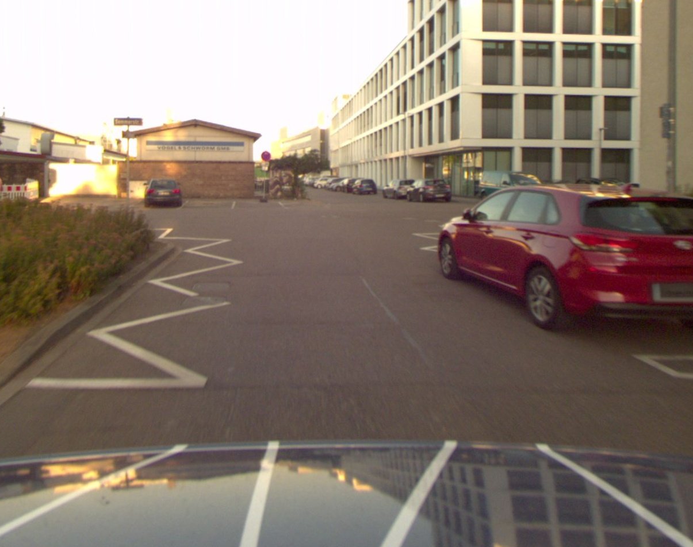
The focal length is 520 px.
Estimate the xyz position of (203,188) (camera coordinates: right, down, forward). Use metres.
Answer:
(-8.78, -5.10, 30.43)

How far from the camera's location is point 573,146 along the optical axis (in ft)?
115

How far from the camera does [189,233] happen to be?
1448 centimetres

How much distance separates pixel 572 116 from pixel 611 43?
531 cm

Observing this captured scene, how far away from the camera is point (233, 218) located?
742 inches

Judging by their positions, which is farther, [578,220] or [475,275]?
[475,275]

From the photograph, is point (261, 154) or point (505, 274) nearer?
point (505, 274)

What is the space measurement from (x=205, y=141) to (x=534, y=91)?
21.2 m

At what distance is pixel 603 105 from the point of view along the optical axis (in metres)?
35.0

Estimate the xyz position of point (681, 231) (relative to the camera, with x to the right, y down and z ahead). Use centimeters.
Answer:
(299, -44, 527)

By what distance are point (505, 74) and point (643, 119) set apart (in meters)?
19.4

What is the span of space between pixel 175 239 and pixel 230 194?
18.3 meters

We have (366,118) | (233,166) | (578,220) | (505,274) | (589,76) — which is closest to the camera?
(578,220)

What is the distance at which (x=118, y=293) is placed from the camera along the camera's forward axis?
6.76 m

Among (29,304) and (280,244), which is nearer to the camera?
(29,304)

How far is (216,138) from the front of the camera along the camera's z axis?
3039cm

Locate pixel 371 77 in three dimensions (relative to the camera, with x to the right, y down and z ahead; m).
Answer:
(2.82, -24.30, 62.67)

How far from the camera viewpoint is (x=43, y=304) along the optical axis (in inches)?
205

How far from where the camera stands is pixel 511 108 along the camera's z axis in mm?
34197

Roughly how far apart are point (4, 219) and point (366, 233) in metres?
9.76

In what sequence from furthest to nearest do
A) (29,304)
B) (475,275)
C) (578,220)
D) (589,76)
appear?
1. (589,76)
2. (475,275)
3. (578,220)
4. (29,304)

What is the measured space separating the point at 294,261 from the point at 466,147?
26.2 metres

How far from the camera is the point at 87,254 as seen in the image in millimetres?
6512
